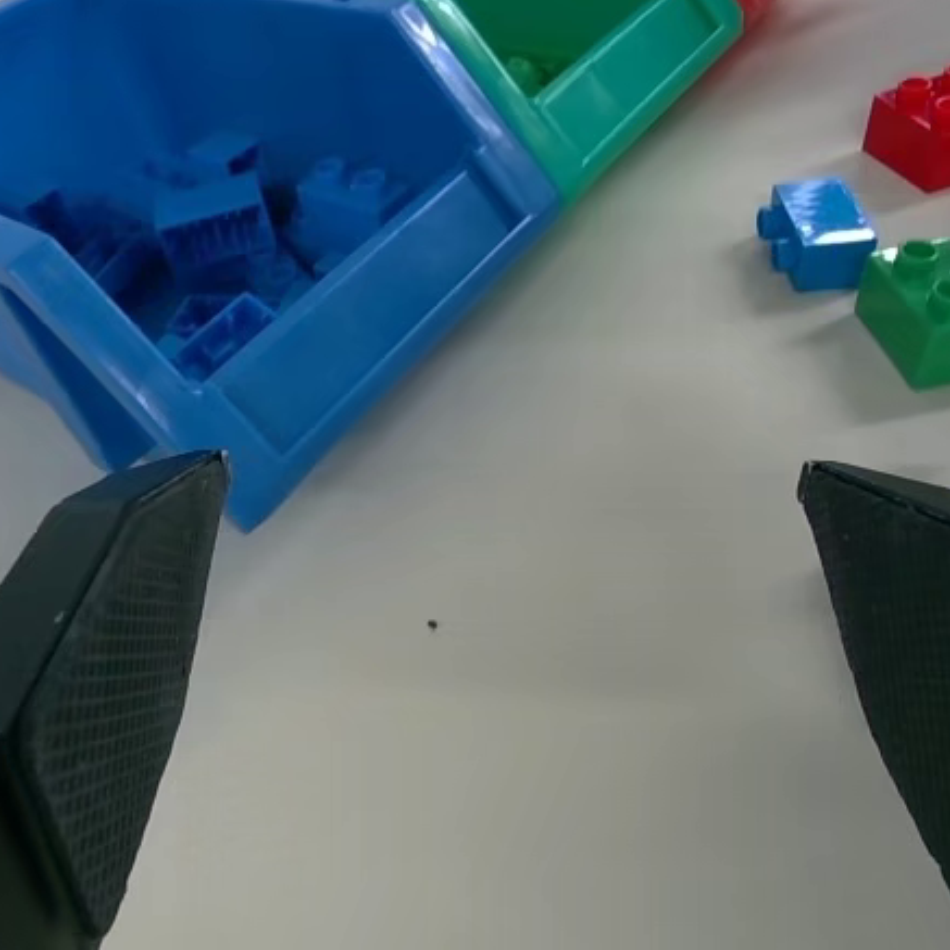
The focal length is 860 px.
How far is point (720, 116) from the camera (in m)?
0.307
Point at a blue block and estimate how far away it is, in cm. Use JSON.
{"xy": [818, 231], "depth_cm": 23.1}
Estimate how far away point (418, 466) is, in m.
0.214
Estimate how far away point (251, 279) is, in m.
0.256
